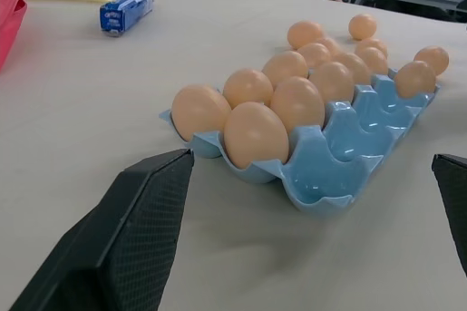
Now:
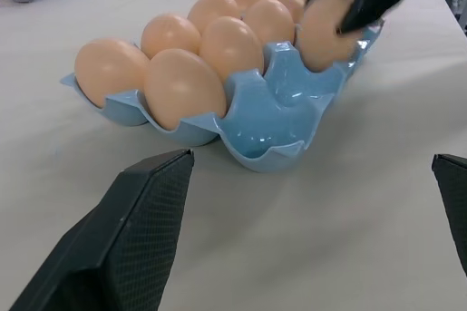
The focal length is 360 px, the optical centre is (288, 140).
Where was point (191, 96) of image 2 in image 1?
[264, 143]
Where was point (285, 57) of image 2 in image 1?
[343, 116]
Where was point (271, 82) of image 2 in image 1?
[329, 137]
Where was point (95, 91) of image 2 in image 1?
[186, 129]
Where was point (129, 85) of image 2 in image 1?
[212, 126]
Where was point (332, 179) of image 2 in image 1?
[373, 225]
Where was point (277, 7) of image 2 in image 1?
[340, 69]
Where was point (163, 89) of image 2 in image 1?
[242, 134]
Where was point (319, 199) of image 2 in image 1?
[362, 242]
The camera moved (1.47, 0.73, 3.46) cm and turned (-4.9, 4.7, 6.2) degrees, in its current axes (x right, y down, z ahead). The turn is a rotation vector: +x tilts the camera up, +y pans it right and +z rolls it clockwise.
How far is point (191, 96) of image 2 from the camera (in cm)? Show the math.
Same point in image 1: (264, 143)
Lens distortion: small
Without the rotation = (264, 143) rotated by (4.9, -4.7, -6.2) degrees = (233, 116)
Shift in x = 233 − 191 = 42 px
Pixels from centre = 233 − 288 = -55 px
Depth = (focal length × move right − pixels from centre × move ahead) / shift = (360 × 1.47 − (-55) × 3.46) / 42 = (529.2 − (-190.3)) / 42 = 719.5 / 42 = 17.1 cm
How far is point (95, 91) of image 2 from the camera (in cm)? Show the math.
Same point in image 1: (186, 129)
Lens distortion: small
Without the rotation = (186, 129) rotated by (4.9, -4.7, -6.2) degrees = (150, 110)
Shift in x = 150 − 95 = 55 px
Pixels from centre = 150 − 288 = -138 px
Depth = (focal length × move right − pixels from centre × move ahead) / shift = (360 × 1.47 − (-138) × 3.46) / 55 = (529.2 − (-477.48)) / 55 = 1006.68 / 55 = 18.3 cm
